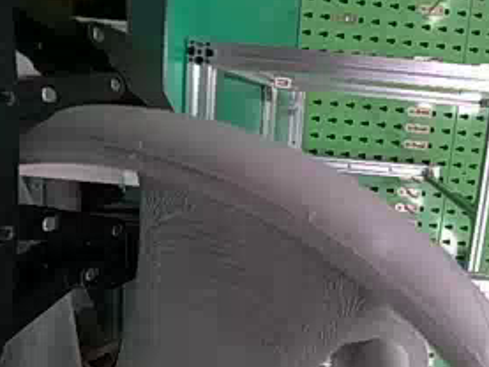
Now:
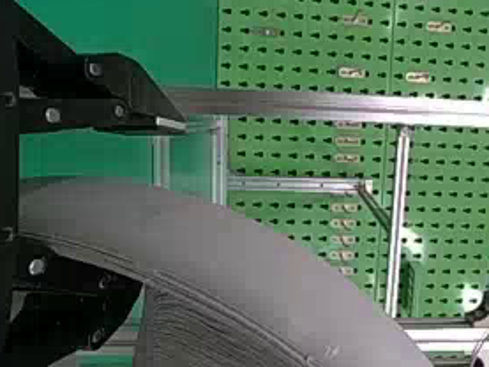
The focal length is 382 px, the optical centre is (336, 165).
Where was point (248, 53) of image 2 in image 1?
[326, 39]
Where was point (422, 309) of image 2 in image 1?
hidden
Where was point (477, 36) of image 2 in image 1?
out of view
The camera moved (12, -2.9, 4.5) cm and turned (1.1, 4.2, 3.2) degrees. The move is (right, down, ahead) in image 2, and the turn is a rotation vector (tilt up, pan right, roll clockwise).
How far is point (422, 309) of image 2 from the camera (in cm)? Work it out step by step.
Same point in image 1: hidden, so can't triangulate
Estimated depth ≈ 120.9 cm
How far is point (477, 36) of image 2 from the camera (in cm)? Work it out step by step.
Same point in image 1: out of view, so can't triangulate
Estimated depth ≈ 114.9 cm
